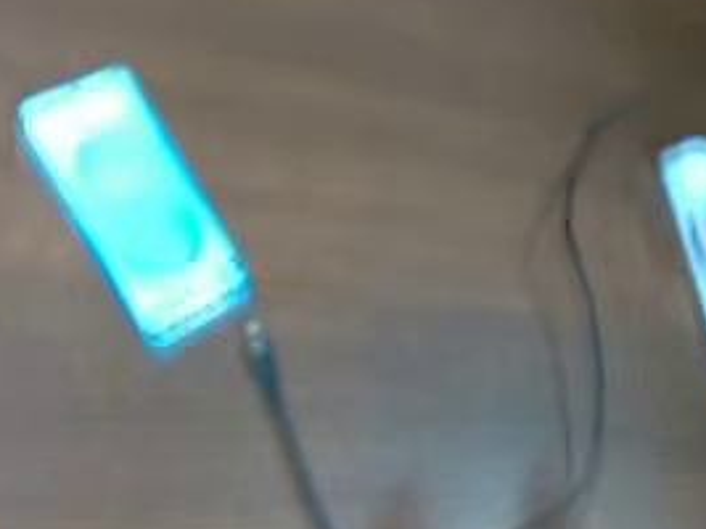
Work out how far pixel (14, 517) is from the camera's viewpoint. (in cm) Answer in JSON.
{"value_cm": 41.8}
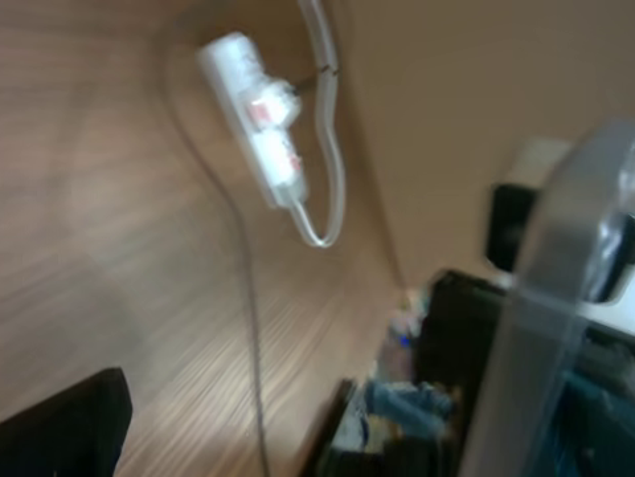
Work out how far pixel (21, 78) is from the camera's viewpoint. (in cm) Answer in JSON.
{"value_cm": 29.6}
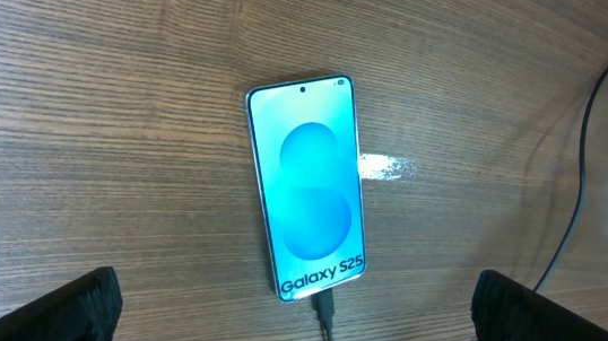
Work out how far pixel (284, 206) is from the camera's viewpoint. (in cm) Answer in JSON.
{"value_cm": 23.0}
